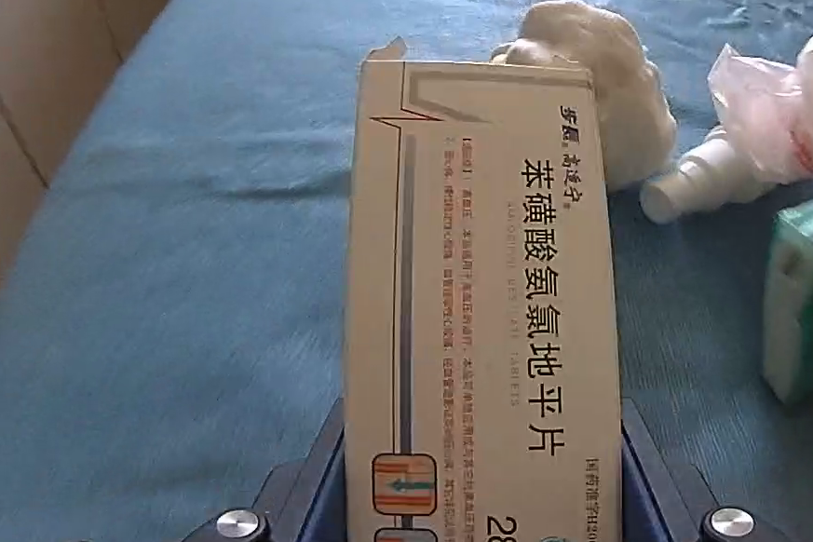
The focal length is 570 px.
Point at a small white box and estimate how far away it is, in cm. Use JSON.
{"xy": [481, 340], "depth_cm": 10.1}
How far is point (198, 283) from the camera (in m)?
0.160
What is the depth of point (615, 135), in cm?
16.7
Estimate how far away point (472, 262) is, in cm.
10.5
